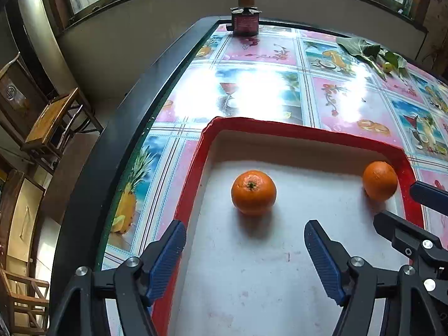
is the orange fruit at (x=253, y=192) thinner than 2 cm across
Nope

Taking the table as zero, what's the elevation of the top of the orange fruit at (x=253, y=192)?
3.2 cm

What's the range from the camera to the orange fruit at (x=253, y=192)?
13.8 cm

